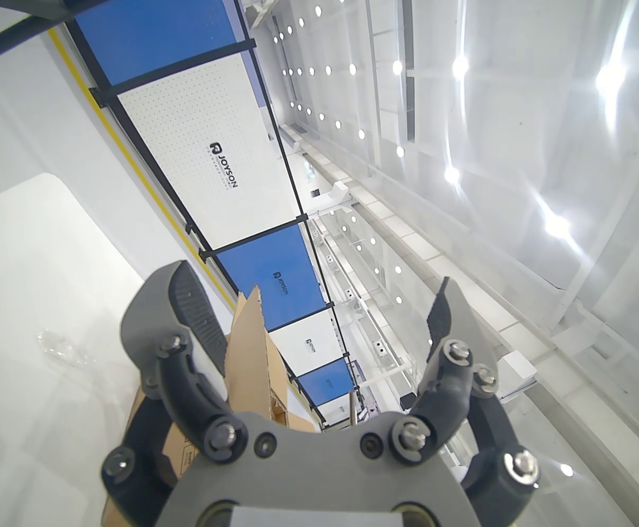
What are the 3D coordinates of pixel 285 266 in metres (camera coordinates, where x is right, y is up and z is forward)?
(-0.396, -0.037, 3.012)

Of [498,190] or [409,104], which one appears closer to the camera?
[498,190]

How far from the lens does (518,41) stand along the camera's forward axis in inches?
205.37

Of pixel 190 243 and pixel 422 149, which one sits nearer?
pixel 190 243

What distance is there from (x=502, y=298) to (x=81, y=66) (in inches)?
398.90

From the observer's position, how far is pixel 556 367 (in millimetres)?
6189

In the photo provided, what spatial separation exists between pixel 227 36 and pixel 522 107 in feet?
24.183

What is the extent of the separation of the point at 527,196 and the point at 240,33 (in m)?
7.980

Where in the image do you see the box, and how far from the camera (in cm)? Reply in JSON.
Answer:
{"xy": [247, 354], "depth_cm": 33.7}

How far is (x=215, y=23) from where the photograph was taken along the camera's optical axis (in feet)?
5.422

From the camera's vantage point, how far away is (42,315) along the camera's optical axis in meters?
0.296

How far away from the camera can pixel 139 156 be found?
2044 millimetres

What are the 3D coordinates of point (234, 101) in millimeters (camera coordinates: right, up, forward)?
(-667, 1271, 1949)

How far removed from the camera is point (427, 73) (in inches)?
310.28

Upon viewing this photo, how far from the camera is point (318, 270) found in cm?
319.2

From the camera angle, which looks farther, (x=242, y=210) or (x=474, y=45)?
(x=474, y=45)

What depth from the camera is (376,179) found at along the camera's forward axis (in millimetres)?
11708

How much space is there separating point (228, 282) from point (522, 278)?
8.480m
